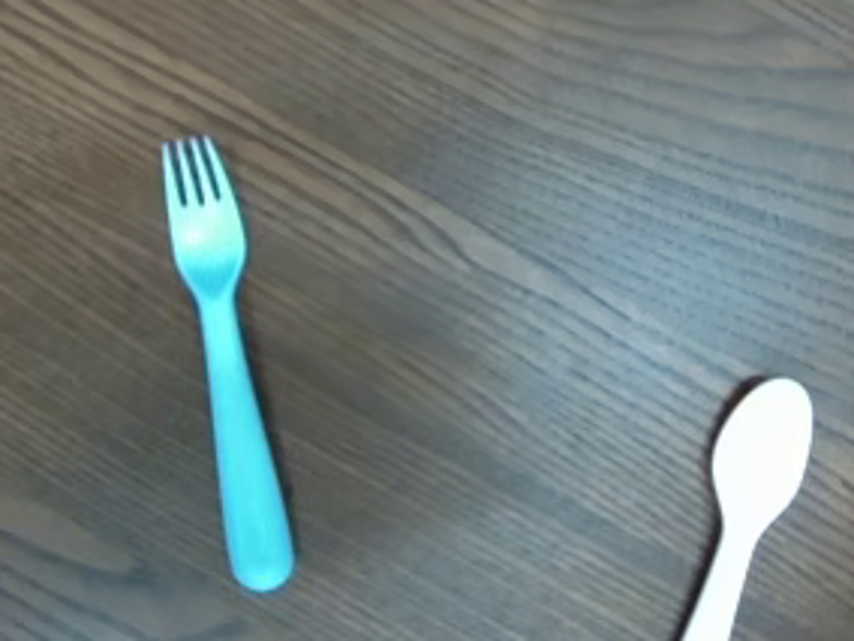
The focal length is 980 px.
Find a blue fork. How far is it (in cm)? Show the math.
Pixel: (205, 218)
Edge pixels: (193, 141), (262, 590)
Size in the image = sqrt((262 - 193)^2 + (590 - 141)^2) = 454 px
True size ≈ 15.8 cm
Depth = focal length * true size / size in the image = 980 * 15.8 / 454 = 34.1 cm
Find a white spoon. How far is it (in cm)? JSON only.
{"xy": [762, 452], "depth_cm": 34.7}
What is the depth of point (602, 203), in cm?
36.0
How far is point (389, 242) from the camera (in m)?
0.35
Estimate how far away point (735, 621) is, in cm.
35.0
